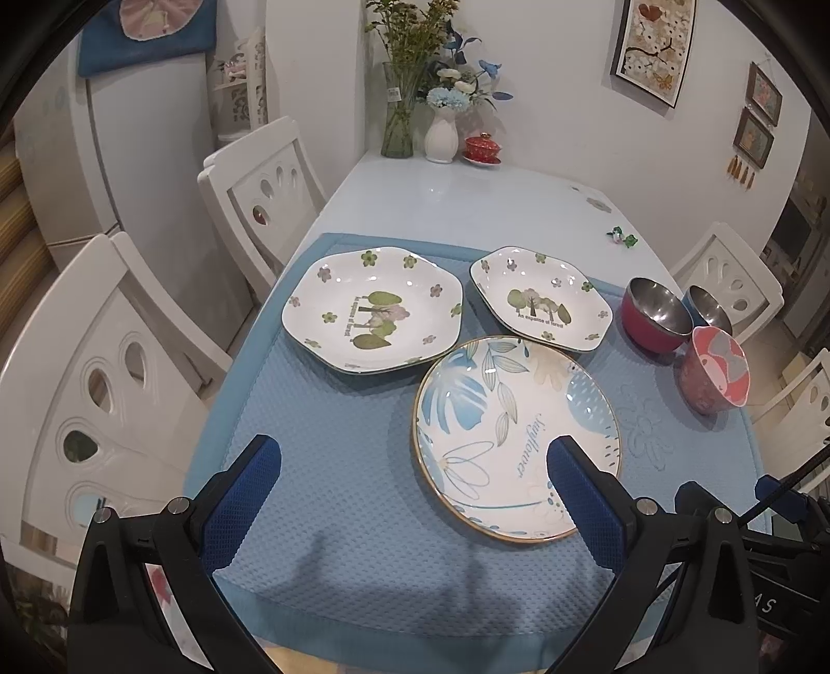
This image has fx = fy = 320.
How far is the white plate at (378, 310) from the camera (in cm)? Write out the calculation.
Physical span: about 19.0 cm
Edges: (284, 324), (463, 296)
Apparent span = sqrt((463 - 284)^2 + (324 - 296)^2) = 181 px
Depth = focal length * physical span / apparent span = 320 * 19.0 / 181 = 33.6 cm
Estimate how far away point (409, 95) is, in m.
0.644
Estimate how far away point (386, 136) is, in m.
0.731
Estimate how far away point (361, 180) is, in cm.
64.1
